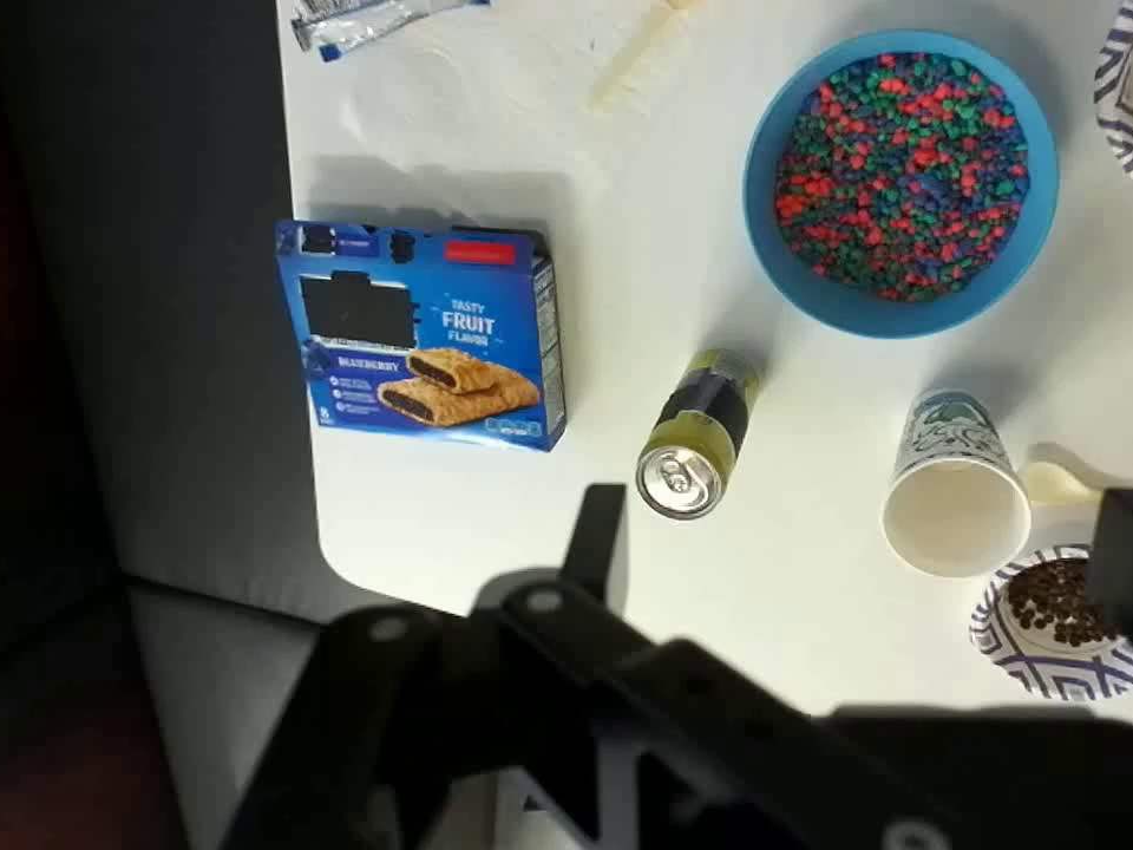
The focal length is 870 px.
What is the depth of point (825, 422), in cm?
64.6
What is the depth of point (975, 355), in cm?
59.6
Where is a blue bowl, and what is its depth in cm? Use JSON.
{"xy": [853, 311], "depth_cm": 54.7}
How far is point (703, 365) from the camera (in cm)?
61.7
